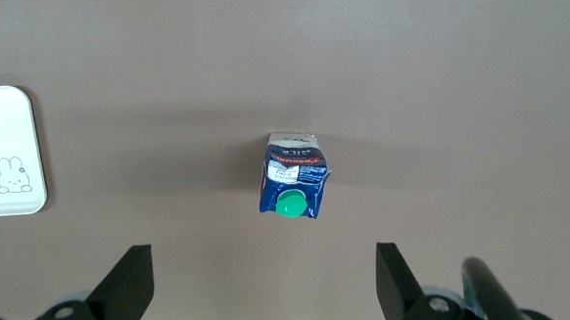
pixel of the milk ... column 292, row 180
